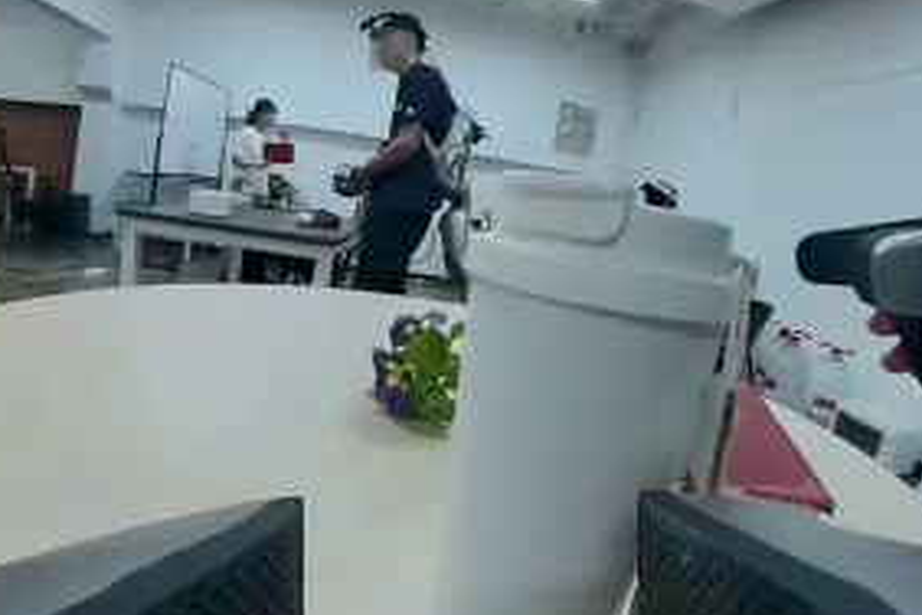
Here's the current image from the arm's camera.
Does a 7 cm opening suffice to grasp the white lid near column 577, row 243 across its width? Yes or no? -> yes
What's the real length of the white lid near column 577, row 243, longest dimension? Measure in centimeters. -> 6.9 cm
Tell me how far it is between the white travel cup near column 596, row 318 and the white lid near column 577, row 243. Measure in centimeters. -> 2.0 cm
